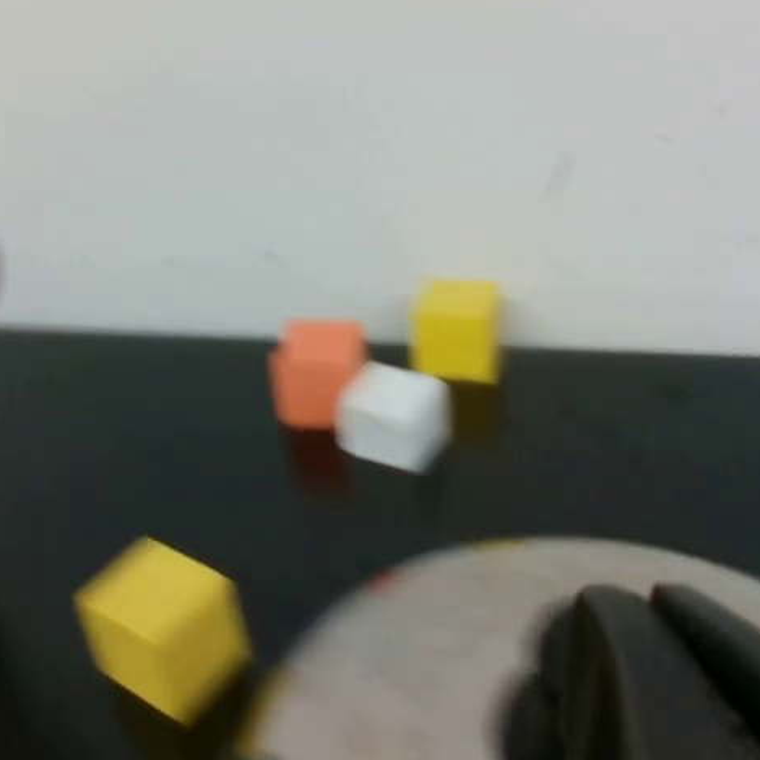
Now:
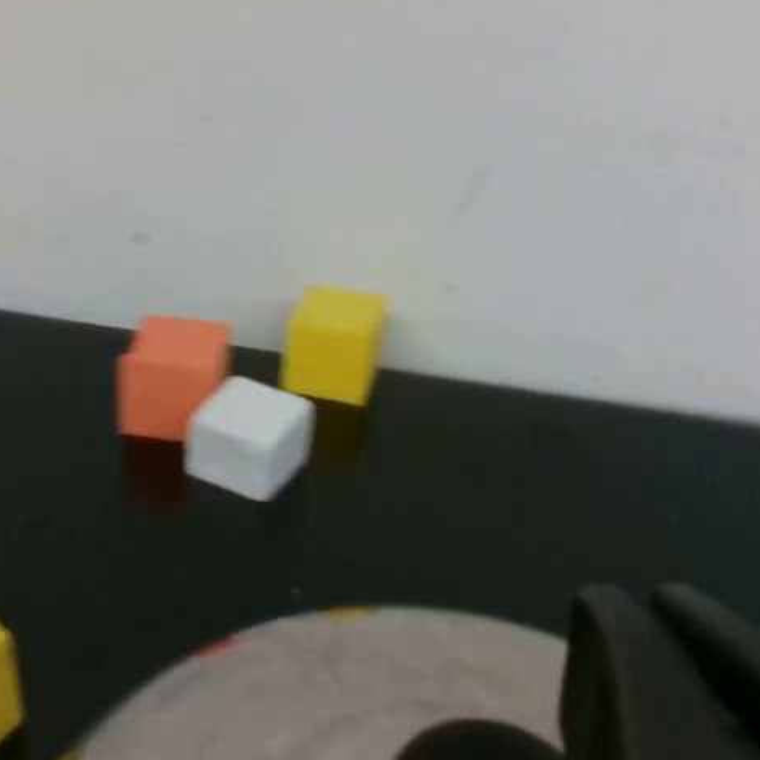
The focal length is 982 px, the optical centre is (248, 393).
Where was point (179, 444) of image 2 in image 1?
[331, 427]
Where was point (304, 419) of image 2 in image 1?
[439, 397]
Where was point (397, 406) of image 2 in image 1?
[524, 379]
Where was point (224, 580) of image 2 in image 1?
[385, 534]
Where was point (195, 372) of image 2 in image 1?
[337, 367]
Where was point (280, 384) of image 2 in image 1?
[412, 368]
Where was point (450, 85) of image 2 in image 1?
[537, 93]
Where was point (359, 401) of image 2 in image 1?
[485, 377]
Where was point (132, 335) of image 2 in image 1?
[279, 339]
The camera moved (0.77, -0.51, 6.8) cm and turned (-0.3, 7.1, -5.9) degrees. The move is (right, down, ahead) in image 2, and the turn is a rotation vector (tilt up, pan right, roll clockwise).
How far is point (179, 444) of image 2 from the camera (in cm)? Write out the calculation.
In image 1: (331, 427)
Lens distortion: small
With the camera's turn undone = (331, 427) rotated by (0.3, -7.1, 5.9) degrees = (206, 424)
Shift in x = 206 - 179 = 27 px
Pixels from centre = 206 - 248 = -42 px
Depth = (focal length * move right - pixels from centre * move ahead) / shift = (982 * 0.77 - (-42) * 6.8) / 27 = (756.14 - (-285.6)) / 27 = 1041.74 / 27 = 38.6 cm
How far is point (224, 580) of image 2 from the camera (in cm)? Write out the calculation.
In image 1: (385, 534)
Lens distortion: small
With the camera's turn undone = (385, 534) rotated by (0.3, -7.1, 5.9) degrees = (248, 535)
Shift in y = 535 - 580 = -45 px
Pixels from centre = 535 - 393 = 142 px
Depth = (focal length * move down - pixels from centre * move ahead) / shift = (982 * (-0.51) - 142 * 6.8) / (-45) = (-500.82 - 965.6) / (-45) = -1466.42 / (-45) = 32.6 cm
